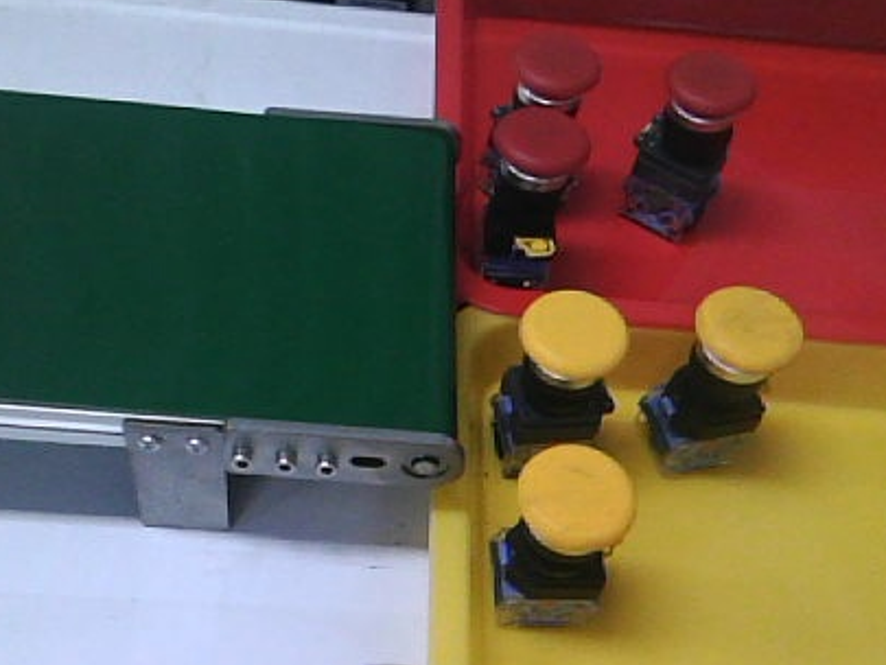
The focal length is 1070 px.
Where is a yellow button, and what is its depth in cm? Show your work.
Pixel: (574, 491)
Opposite edges: (519, 499), (633, 499)
Span in pixels = 633 − 519 = 114 px
True span ≈ 3.5 cm
Distance = focal length × true span ÷ span in pixels = 1070 × 3.5 ÷ 114 = 32.9 cm
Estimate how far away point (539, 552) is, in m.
0.357
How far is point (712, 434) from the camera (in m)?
0.411
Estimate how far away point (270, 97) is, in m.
0.547
